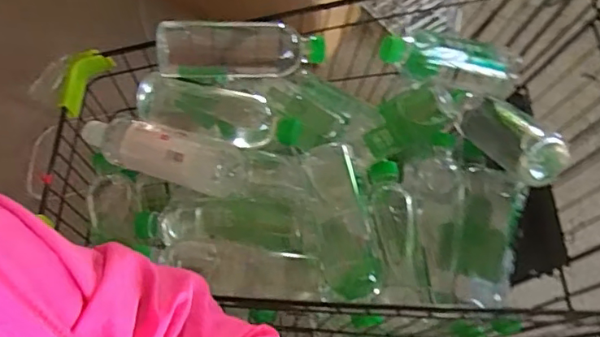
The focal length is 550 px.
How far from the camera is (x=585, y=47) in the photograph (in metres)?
0.621

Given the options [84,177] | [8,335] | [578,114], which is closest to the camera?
[8,335]

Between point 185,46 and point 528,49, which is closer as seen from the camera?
point 185,46

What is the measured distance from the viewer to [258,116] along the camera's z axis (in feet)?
2.092

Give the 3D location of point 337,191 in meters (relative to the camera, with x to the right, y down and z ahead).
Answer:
(0.045, 0.027, 0.664)

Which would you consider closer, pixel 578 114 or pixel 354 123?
pixel 578 114

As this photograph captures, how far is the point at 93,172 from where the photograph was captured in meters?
0.711

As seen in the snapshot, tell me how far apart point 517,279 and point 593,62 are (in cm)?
26.4

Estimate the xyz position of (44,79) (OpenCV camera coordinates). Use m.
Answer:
(-0.764, -0.265, 1.624)

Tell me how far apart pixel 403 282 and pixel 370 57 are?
0.313 m

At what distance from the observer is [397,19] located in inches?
27.50

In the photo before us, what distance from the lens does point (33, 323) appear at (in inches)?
8.83

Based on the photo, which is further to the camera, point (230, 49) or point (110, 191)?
point (110, 191)

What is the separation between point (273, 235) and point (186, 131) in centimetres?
16.6

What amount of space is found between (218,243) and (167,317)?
26.4 centimetres

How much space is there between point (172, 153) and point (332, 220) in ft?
0.699

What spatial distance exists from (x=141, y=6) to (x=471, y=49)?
57.32 inches

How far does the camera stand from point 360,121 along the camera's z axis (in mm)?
735

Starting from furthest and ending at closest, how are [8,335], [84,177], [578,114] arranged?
1. [84,177]
2. [578,114]
3. [8,335]

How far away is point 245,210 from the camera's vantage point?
2.070ft

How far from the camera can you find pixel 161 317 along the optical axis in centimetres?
31.3

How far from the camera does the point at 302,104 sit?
71.5 centimetres

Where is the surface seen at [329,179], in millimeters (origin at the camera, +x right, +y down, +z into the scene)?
(36, 13, 662)
